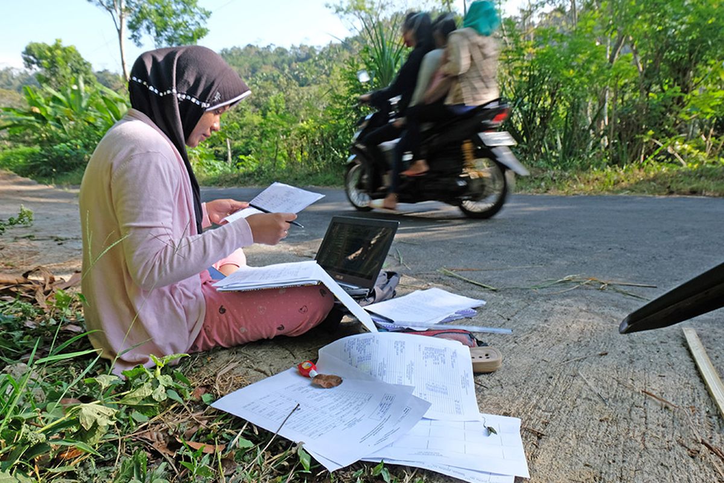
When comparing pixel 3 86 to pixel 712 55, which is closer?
pixel 712 55

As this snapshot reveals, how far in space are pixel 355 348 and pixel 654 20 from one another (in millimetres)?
7416

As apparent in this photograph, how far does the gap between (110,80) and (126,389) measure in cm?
4652

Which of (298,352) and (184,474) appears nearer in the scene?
(184,474)

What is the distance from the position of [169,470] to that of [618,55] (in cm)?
838

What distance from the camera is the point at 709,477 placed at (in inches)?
40.0

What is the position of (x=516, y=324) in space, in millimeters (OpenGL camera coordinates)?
(600, -323, -1883)

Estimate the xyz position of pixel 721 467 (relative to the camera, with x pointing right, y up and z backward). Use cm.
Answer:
(77, -49, -104)

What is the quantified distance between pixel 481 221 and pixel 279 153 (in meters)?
6.43

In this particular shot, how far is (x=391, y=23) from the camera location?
25.6ft

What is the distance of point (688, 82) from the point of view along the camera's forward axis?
6738 mm

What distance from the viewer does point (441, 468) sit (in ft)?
3.39

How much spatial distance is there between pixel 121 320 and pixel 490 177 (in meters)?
3.24

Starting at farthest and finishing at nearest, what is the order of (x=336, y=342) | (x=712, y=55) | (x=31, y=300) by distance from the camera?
1. (x=712, y=55)
2. (x=31, y=300)
3. (x=336, y=342)

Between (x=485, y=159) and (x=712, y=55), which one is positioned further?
(x=712, y=55)

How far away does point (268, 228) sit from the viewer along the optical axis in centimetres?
150

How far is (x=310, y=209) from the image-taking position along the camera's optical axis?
5102mm

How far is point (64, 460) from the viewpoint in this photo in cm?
102

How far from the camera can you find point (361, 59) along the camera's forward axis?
8438 mm

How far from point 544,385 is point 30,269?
2546mm

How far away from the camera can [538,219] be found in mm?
4086

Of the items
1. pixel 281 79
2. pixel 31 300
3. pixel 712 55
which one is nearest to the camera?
pixel 31 300

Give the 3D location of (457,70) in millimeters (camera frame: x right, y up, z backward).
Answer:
(720, 1296, -3668)
